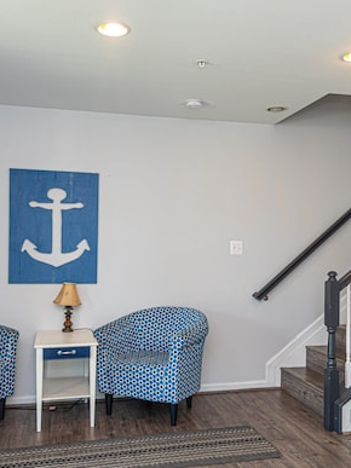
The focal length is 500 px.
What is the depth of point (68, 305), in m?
3.78
